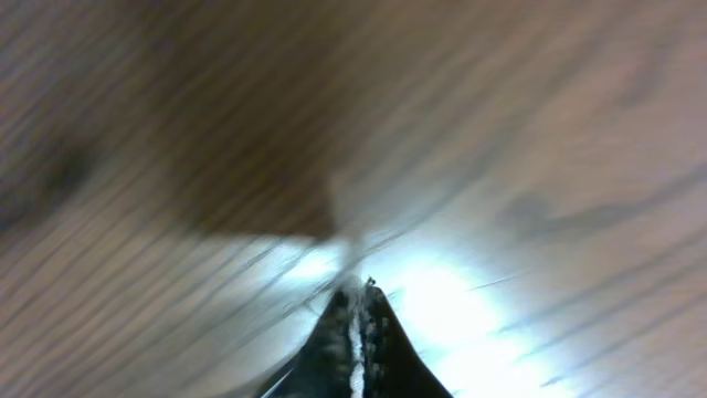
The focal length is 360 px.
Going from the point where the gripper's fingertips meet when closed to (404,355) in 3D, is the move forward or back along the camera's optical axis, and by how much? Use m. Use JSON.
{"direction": "back", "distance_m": 0.029}

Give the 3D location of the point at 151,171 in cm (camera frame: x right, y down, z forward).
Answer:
(-6.2, -0.8, 11.2)

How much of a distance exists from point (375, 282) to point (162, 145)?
84 mm

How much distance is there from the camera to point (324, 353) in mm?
67

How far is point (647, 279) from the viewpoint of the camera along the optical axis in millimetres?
140

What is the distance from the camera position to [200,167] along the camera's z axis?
113 millimetres

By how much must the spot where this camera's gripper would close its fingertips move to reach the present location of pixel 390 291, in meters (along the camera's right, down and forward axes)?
(0.015, -0.001, 0.036)

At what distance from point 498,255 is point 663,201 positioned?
0.213 ft

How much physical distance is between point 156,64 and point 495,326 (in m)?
0.148

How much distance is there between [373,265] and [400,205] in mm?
24

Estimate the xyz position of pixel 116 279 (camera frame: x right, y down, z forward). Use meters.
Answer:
(-0.079, 0.028, 0.120)

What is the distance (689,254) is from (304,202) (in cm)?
15.1

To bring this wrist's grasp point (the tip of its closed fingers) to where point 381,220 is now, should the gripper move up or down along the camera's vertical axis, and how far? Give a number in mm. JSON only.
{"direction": "up", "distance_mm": 27}

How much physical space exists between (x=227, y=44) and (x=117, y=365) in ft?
0.388

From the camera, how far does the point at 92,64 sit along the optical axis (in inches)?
4.04

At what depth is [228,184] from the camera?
11.5 cm

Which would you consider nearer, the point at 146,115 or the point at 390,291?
the point at 146,115

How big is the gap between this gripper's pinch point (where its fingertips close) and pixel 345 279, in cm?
3.3

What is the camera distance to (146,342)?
0.417 ft

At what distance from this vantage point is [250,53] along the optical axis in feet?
0.347

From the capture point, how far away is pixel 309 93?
0.110m

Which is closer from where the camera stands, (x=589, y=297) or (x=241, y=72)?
(x=241, y=72)

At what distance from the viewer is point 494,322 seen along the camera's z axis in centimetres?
13.8

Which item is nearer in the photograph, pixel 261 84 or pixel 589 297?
pixel 261 84

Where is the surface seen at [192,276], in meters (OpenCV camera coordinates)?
(-0.054, 0.027, 0.122)
